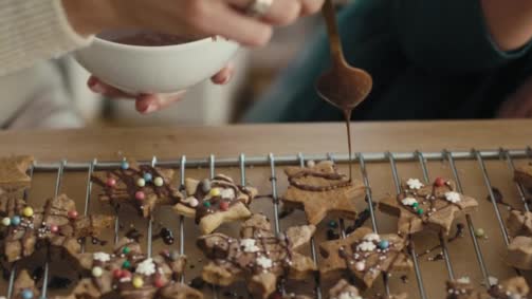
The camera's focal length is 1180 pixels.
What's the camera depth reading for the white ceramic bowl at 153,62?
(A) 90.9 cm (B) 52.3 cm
A
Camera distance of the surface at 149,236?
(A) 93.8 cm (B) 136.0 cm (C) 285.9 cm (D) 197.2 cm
A
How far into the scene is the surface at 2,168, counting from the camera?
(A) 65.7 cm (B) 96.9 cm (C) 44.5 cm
B
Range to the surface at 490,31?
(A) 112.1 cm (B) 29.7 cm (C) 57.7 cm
A
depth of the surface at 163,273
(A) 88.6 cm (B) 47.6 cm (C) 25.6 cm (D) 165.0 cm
A
